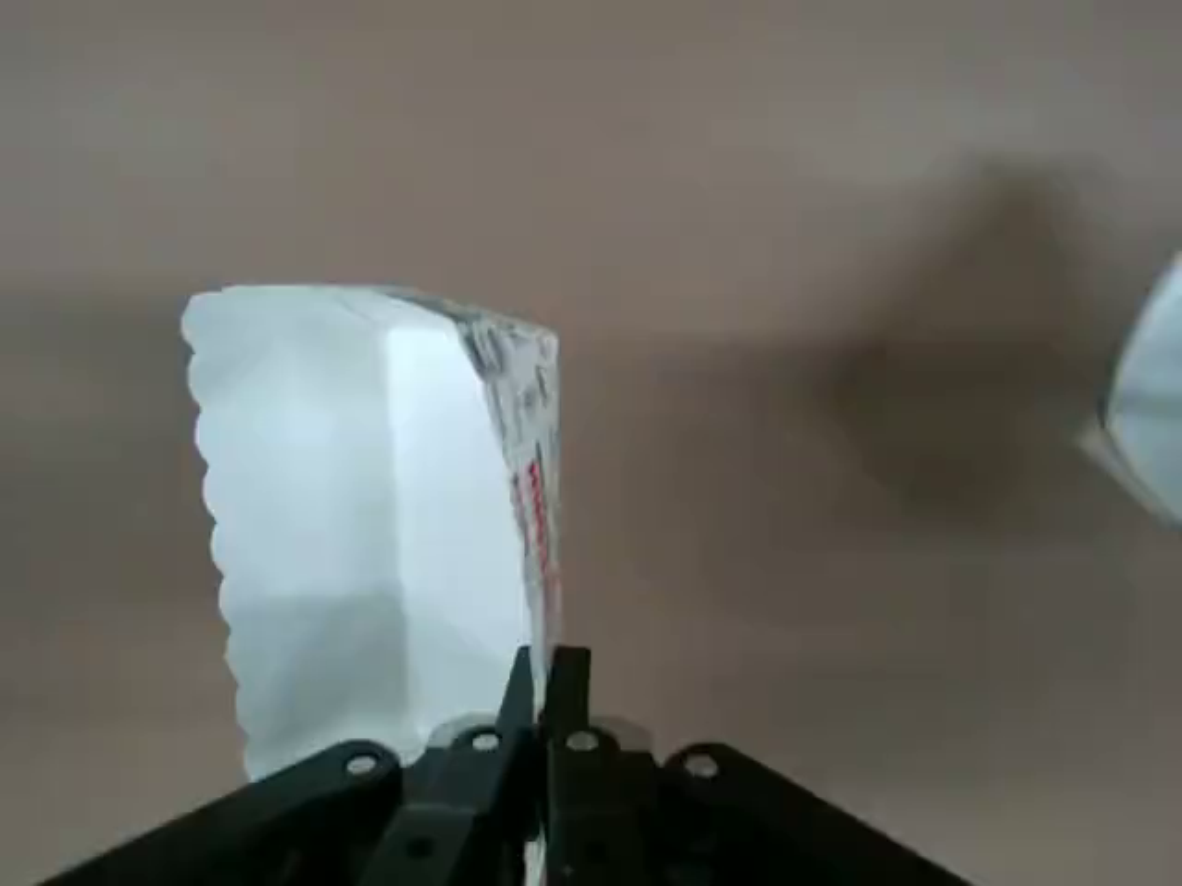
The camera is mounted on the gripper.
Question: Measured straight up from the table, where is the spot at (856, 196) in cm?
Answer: 0.0 centimetres

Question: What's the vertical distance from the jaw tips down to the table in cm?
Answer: 17.8 centimetres

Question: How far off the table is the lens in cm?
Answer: 31.5 centimetres

